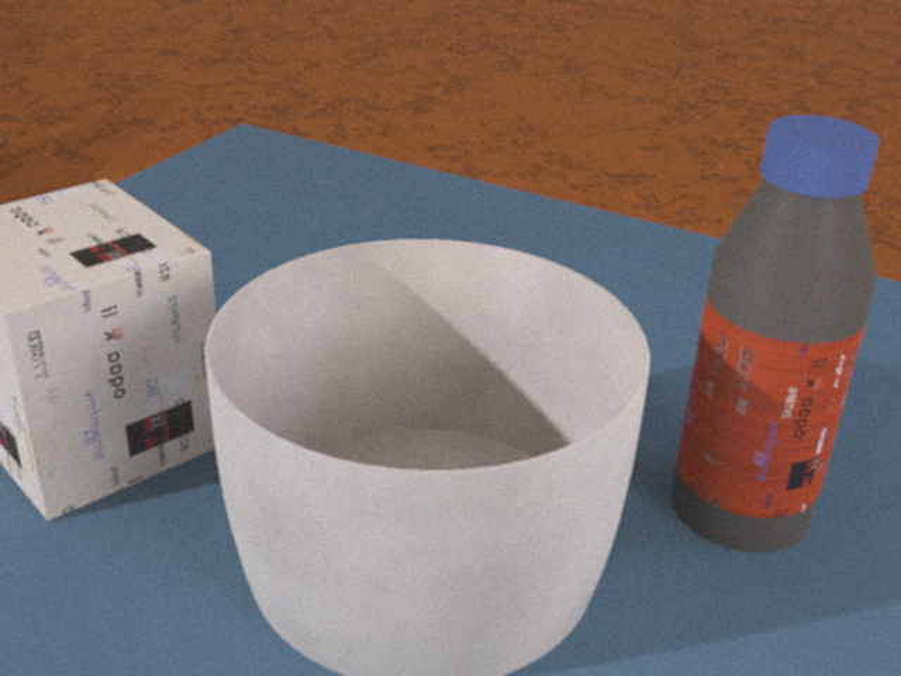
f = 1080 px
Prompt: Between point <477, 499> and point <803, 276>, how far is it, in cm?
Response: 11.7

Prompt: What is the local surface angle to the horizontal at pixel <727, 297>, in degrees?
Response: 90

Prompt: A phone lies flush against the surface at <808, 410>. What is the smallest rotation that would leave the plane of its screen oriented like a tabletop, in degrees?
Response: 90

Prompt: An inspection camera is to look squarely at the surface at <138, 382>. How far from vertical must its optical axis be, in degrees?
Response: 90

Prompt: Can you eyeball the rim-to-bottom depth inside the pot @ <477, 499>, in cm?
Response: 7.3

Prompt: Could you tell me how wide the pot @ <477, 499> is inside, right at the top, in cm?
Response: 12.2

